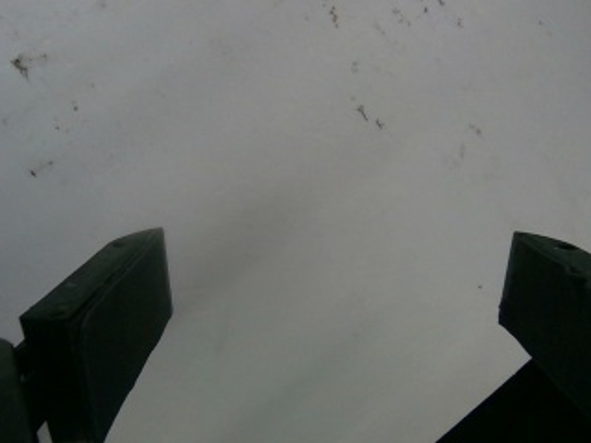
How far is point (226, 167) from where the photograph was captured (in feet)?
0.580

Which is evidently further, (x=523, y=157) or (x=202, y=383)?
(x=523, y=157)

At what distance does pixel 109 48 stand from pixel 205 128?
49mm

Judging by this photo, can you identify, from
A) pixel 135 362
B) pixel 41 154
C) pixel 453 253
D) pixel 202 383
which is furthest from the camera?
pixel 453 253

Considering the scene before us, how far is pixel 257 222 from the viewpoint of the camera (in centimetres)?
18.1

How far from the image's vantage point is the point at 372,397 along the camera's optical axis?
7.87 inches

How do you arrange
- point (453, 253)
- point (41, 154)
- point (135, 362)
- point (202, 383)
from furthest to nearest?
point (453, 253)
point (202, 383)
point (41, 154)
point (135, 362)

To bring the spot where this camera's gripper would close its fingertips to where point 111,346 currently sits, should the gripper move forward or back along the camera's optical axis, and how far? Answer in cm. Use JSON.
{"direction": "back", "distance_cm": 4.6}

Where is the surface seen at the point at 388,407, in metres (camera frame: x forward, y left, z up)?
(0.202, -0.047, -0.094)

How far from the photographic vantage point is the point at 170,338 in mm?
178

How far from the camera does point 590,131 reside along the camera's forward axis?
0.699 ft

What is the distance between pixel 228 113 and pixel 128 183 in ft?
0.171

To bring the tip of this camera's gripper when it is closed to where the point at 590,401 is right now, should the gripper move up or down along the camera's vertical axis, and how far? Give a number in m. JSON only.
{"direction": "down", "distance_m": 0.024}

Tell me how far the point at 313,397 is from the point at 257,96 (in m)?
0.144

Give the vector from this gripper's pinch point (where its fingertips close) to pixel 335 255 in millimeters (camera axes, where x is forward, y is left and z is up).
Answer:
(77, -10, -9)

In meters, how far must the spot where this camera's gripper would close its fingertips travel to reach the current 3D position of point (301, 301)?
0.081

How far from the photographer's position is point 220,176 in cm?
17.7

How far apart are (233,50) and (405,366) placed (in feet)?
0.562

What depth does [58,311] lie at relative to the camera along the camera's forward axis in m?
0.060

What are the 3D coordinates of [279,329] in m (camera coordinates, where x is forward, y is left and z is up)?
(0.187, 0.007, -0.051)

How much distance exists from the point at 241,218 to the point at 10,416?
0.436ft

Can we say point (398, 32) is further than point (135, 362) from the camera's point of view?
Yes

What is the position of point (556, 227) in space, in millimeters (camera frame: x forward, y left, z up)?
(214, -140, -4)

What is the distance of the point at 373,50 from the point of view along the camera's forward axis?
0.186m

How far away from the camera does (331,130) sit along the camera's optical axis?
18.5cm

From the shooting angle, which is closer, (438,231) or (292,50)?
(292,50)

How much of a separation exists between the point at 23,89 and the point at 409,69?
0.167 metres
